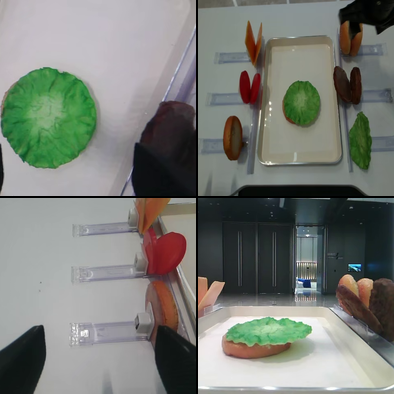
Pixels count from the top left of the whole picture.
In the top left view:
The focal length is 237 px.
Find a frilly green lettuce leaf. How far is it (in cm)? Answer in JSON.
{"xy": [49, 117], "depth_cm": 29.3}
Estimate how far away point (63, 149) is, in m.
0.291
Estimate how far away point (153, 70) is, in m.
0.293
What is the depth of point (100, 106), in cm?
30.2
